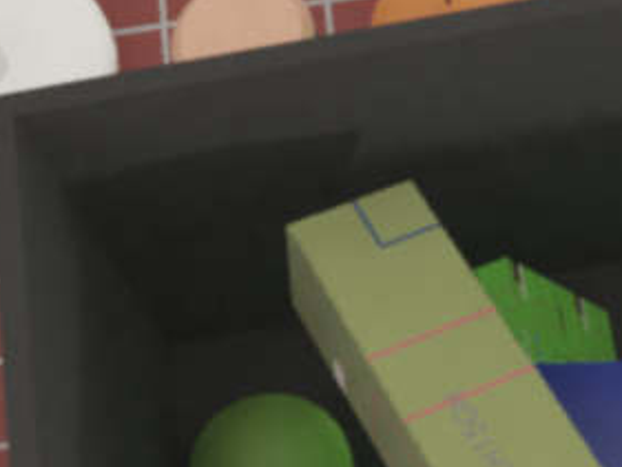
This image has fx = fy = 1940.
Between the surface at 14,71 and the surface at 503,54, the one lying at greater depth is the surface at 14,71.
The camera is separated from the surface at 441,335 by 60 centimeters.
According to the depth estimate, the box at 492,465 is 57 centimeters from the camera.
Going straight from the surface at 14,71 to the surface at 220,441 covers 22 centimeters.
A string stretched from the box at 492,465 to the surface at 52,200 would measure 18 centimeters.
